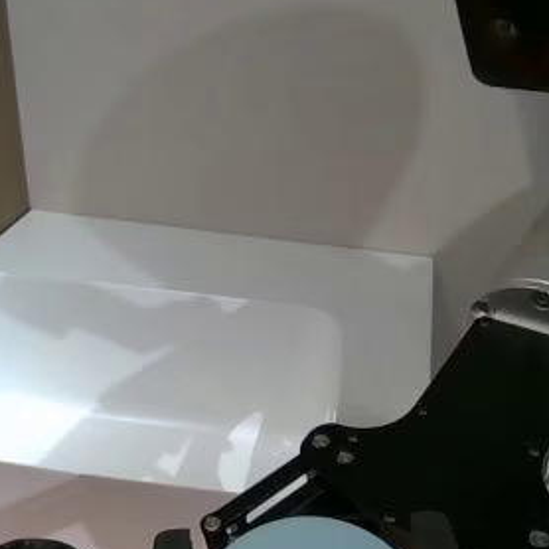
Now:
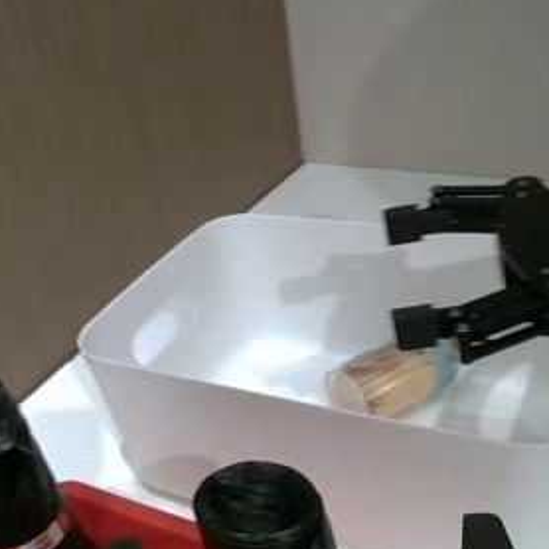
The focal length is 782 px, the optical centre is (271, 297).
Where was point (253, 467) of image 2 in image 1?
[23, 545]
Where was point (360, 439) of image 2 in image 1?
[114, 500]
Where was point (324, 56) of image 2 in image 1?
[53, 104]
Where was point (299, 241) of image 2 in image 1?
[37, 298]
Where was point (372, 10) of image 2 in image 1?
[102, 66]
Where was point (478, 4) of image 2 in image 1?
[203, 72]
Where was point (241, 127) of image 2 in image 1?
out of view
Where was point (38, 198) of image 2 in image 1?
out of view
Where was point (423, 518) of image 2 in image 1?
out of view
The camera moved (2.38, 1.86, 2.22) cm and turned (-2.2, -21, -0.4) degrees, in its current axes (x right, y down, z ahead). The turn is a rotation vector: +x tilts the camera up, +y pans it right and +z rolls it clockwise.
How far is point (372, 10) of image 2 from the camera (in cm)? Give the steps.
In image 1: (102, 66)
Lens distortion: small
With the camera's turn undone = (102, 66) rotated by (2.2, 21, 0.4) degrees = (394, 35)
Shift in y = 35 - 10 = 25 px
Pixels from centre = 35 - 297 = -262 px
Depth = (focal length * move down - pixels from centre * move ahead) / shift = (782 * 1.86 - (-262) * 2.22) / 25 = (1454.52 - (-581.64)) / 25 = 2036.16 / 25 = 81.4 cm
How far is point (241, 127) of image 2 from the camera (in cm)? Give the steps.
In image 1: out of view, so can't triangulate
Depth: about 83.6 cm
